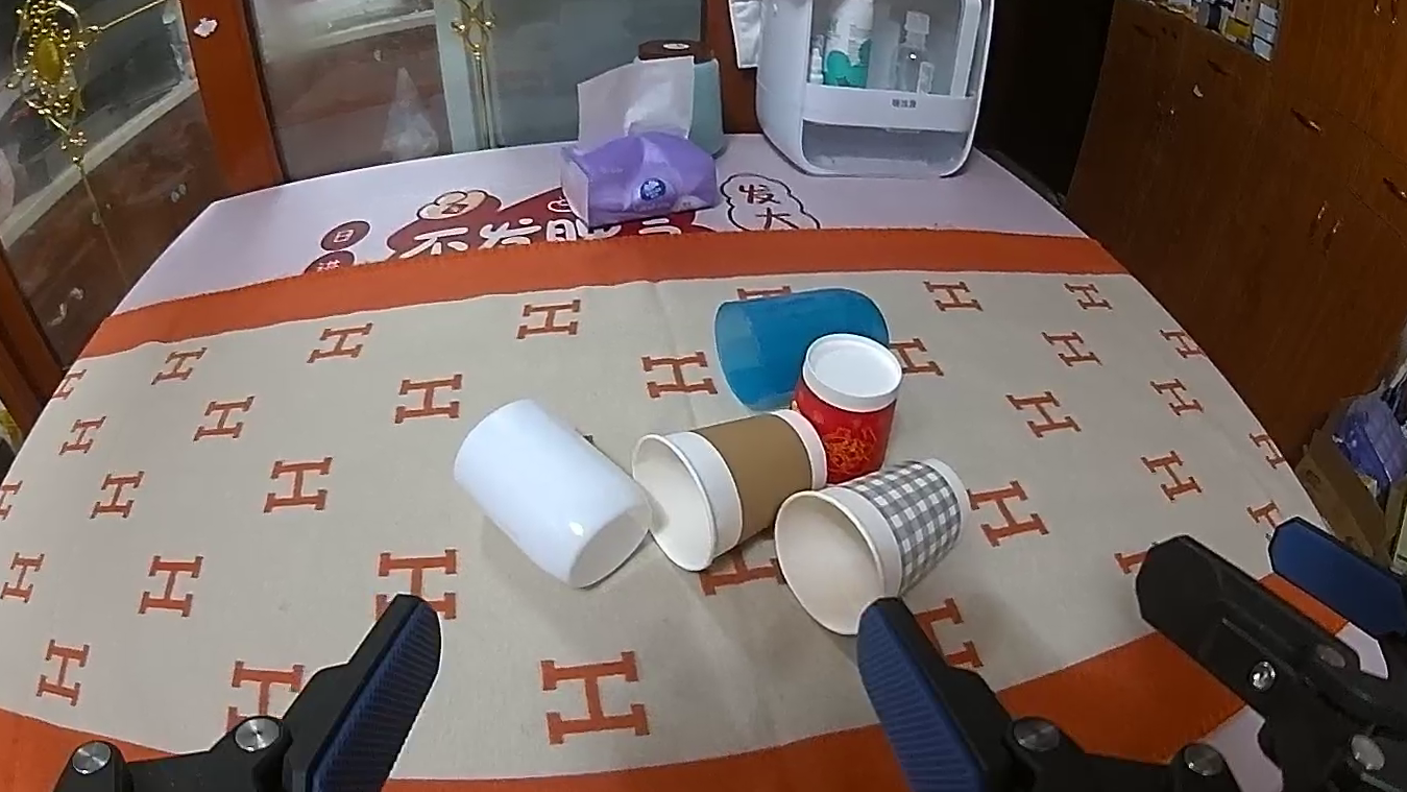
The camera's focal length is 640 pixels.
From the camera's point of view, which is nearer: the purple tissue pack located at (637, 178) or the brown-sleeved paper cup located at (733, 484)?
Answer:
the brown-sleeved paper cup
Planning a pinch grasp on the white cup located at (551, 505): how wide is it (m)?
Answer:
0.064m
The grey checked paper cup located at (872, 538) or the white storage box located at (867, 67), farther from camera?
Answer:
the white storage box
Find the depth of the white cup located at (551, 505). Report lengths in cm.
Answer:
30.1cm
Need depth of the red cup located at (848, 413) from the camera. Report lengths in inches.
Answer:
12.7in
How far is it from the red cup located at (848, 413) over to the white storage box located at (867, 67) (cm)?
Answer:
51.8cm
